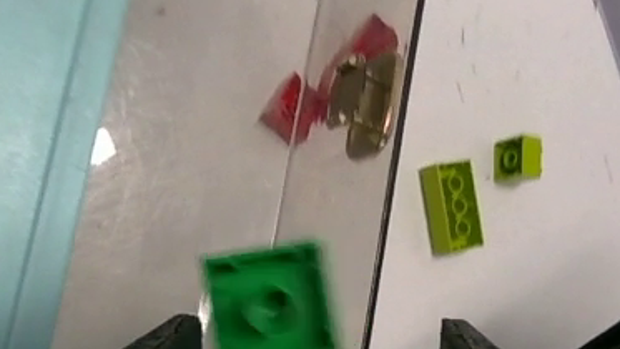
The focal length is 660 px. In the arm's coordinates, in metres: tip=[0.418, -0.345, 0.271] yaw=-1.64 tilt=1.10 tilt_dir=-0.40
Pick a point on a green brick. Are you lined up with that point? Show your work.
Green brick: at (447, 186)
Where the gripper would land if lowered straight down: (100, 334)
Offset right in the image ≈ 0.225 m
Offset up in the image ≈ 0.104 m
Image right, in the arm's axes = (cos(yaw), sin(yaw)) = (cos(-1.64), sin(-1.64)) = (-0.069, -0.998)
Image up, in the arm's axes = (-sin(yaw), cos(yaw)) = (0.998, -0.069)
Move = offset right × image right + offset up × image up = 0.225 × (-0.069, -0.998) + 0.104 × (0.998, -0.069) = (0.088, -0.232) m
Goal = tip + move = (0.418, -0.345) + (0.088, -0.232) = (0.506, -0.577) m
Distance to move = √(0.088² + (-0.232)²) = 0.248 m
Lined up (within 0.02 m)? 0.248 ≥ 0.02, so no
